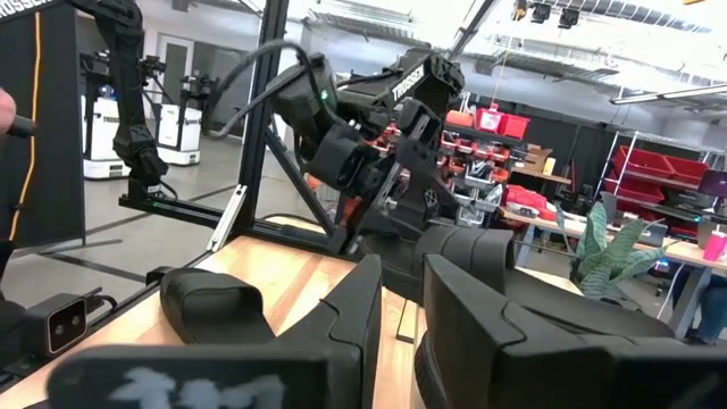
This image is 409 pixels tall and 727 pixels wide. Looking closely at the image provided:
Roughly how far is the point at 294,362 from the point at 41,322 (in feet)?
1.472

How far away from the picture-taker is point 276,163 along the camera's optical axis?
0.791 m

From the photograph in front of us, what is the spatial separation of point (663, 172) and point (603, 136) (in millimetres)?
643

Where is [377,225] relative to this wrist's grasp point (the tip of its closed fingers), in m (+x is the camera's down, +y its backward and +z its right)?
(0.002, -0.265, 0.002)

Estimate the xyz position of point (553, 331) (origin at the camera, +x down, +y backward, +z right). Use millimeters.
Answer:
(21, -62, 32)

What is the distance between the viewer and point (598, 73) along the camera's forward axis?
4.394m

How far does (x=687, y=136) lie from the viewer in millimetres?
4173

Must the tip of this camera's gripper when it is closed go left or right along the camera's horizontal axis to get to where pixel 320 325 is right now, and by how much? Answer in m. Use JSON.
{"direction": "left", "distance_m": 0.018}

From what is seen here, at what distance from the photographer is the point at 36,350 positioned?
0.353 m

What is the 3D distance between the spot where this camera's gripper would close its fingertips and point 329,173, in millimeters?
264

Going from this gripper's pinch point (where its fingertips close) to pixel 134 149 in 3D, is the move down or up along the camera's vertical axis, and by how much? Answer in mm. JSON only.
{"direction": "up", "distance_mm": 136}

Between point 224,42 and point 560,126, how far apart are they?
4.074 meters

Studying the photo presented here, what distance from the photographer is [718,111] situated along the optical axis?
165.71 inches

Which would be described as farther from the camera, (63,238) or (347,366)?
(63,238)

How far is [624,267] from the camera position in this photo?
564mm

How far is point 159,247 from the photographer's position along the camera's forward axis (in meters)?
2.529

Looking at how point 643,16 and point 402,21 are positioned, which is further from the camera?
point 402,21

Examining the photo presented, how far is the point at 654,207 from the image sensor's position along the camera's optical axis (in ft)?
11.511

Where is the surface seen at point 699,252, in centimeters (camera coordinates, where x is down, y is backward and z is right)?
(28.5, -218.5, 201.7)

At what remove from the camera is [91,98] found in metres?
3.307

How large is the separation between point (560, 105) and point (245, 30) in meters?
4.024

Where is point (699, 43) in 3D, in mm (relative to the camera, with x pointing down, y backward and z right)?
(-1658, -3717, 3423)

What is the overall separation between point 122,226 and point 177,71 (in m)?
2.613

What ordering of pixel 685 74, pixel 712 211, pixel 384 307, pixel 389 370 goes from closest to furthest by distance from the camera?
pixel 389 370 < pixel 384 307 < pixel 712 211 < pixel 685 74

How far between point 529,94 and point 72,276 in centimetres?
483.6

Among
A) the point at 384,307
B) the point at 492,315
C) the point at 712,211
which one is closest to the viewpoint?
the point at 492,315

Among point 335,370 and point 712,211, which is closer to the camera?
point 335,370
